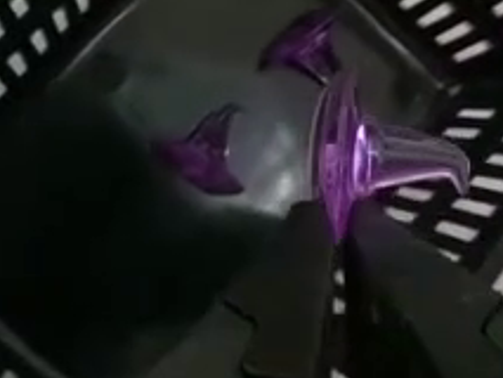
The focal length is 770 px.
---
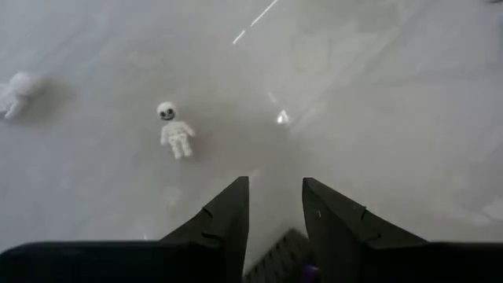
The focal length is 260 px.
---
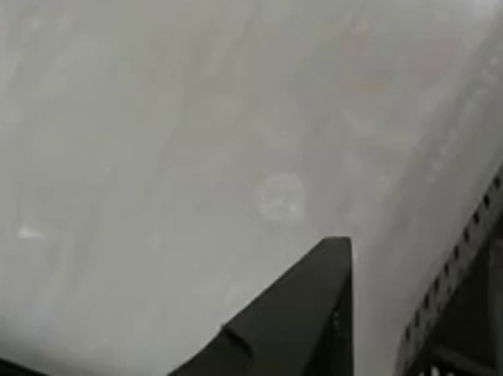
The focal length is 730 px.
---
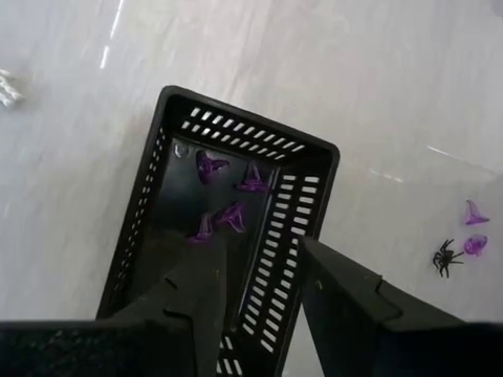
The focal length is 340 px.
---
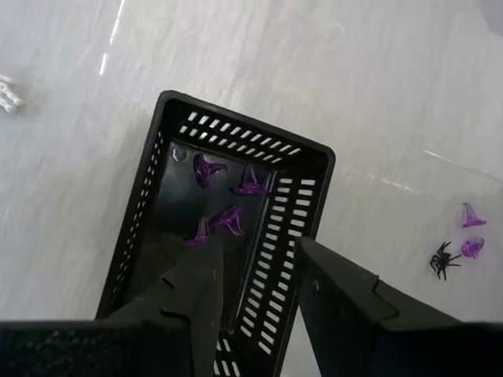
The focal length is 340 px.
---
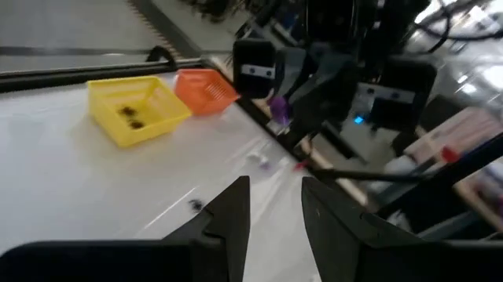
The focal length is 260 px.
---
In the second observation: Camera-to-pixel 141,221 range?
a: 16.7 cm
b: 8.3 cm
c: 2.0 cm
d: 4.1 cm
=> a
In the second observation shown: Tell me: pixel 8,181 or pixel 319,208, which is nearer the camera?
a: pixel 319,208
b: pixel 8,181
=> a
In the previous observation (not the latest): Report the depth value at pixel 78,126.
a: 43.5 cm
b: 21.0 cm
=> b
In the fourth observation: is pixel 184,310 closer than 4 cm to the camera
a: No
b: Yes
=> a
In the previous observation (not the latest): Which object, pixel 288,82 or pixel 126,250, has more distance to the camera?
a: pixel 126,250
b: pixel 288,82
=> b
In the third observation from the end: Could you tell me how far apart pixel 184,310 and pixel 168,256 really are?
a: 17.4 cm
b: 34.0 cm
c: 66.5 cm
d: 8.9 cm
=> a
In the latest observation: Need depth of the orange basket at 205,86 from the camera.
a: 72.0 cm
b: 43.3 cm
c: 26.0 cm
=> a
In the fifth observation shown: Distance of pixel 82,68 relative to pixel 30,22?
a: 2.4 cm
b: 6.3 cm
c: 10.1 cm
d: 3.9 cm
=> d
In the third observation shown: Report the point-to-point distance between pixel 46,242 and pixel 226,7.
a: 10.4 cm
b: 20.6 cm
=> a
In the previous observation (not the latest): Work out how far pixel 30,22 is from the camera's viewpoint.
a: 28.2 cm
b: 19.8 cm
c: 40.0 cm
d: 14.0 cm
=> b
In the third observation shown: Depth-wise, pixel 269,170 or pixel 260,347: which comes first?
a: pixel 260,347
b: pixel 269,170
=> a
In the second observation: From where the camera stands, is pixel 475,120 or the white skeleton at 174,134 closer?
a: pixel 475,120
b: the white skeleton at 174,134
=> b
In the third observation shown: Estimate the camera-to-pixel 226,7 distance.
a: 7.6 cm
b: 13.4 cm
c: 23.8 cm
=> c
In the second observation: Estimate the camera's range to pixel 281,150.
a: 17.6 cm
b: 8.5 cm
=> a
